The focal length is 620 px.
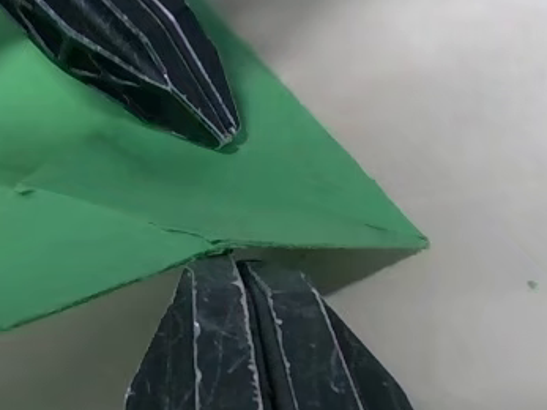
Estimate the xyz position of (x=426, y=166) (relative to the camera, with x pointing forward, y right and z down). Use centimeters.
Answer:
(15.3, 3.6, -0.9)

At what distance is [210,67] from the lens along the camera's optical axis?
0.457 ft

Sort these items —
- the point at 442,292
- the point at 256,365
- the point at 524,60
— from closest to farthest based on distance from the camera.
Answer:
1. the point at 256,365
2. the point at 442,292
3. the point at 524,60

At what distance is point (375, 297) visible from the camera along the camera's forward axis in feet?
0.435

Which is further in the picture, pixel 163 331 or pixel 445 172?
pixel 445 172

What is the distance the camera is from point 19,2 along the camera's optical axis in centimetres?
12.9

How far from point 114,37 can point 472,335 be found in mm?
96

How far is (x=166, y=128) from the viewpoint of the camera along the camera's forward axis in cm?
14.4

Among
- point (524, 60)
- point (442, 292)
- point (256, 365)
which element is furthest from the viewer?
point (524, 60)

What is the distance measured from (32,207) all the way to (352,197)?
69 mm

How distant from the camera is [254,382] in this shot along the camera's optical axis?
0.065 meters

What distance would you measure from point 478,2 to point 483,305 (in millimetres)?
100

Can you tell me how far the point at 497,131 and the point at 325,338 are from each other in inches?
4.20

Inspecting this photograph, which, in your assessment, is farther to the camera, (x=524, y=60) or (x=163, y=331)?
(x=524, y=60)

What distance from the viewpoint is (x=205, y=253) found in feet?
0.340

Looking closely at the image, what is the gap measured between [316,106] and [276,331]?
99 mm

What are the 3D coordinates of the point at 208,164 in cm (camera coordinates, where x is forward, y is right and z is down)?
(14.0, -1.5, -0.9)

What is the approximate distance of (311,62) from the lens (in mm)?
171

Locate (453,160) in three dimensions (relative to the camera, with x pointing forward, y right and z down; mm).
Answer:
(155, 43, -11)

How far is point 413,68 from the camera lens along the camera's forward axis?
0.565 ft

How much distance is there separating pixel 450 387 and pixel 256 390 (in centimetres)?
7.1

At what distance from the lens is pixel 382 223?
137 mm

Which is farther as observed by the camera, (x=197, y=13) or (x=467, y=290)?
(x=197, y=13)
